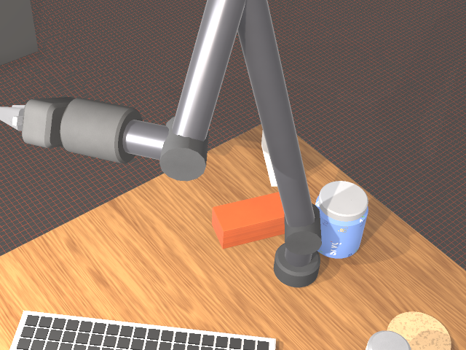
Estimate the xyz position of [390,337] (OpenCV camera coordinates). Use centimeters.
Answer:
(19.2, 19.8, 92.1)

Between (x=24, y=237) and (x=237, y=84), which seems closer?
(x=24, y=237)

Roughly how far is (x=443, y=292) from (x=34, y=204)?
1338 mm

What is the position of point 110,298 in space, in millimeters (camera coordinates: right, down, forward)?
(-179, 180, 1106)

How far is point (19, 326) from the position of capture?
1.049m

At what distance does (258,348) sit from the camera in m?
1.038

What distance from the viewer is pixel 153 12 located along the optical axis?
112.86 inches

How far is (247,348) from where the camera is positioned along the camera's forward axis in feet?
3.401

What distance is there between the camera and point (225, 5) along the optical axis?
792 millimetres

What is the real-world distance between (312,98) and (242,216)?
1.427m

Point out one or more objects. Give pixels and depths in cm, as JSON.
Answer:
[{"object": "box", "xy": [248, 220], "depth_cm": 116.9}]

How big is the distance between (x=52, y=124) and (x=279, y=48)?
194.3 centimetres

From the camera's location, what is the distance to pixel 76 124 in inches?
34.55

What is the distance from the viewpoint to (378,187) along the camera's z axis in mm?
2258

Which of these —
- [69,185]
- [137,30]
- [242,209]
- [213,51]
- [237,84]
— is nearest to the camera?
[213,51]

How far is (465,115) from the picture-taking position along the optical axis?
2515mm

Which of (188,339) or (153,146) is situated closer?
(153,146)

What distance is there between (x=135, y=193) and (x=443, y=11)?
2.082 m
